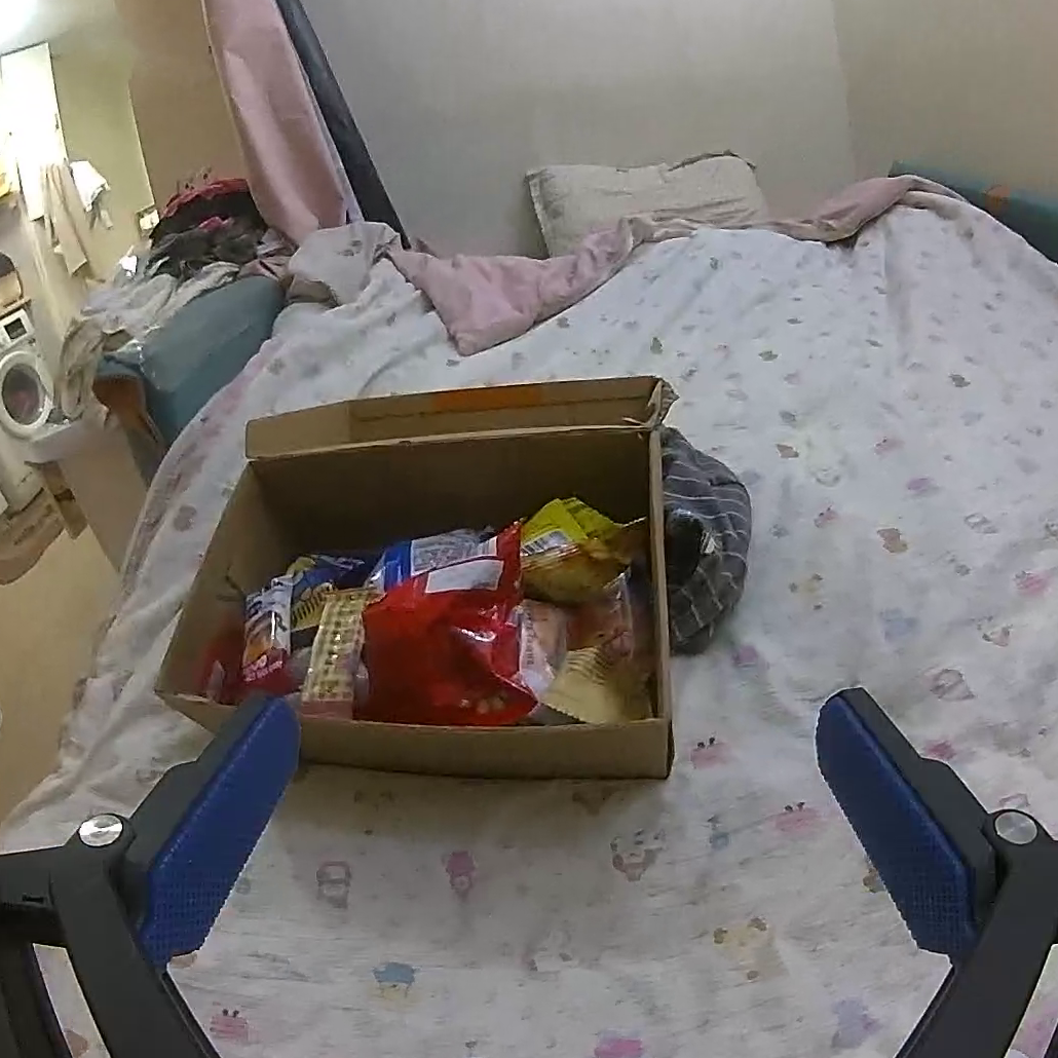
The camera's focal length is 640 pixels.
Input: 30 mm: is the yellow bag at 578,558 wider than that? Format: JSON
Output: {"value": true}
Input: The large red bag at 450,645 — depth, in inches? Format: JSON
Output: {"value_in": 11.4}
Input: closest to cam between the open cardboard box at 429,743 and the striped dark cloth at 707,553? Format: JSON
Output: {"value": "open cardboard box"}
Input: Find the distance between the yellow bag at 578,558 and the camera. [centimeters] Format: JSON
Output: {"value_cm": 35.9}
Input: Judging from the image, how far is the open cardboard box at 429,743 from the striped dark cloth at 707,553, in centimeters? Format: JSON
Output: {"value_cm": 20.3}
